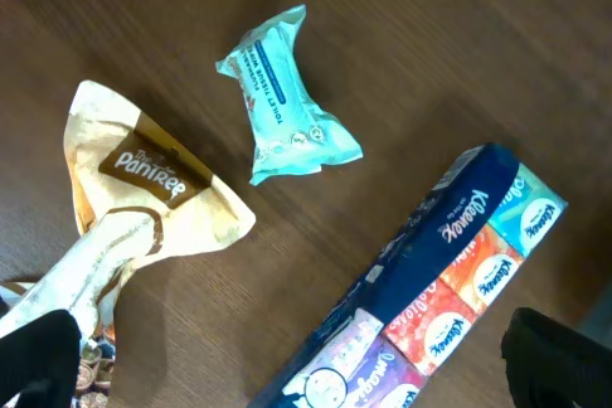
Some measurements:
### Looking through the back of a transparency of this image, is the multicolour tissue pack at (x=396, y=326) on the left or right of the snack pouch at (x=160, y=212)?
Left.

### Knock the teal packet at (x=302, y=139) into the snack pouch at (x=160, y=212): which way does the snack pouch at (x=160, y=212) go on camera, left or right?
Left.

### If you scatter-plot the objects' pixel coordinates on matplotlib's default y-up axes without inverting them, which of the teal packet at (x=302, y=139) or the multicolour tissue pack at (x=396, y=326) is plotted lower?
The teal packet.

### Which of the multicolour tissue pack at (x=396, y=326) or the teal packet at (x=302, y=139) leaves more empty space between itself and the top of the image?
The multicolour tissue pack.

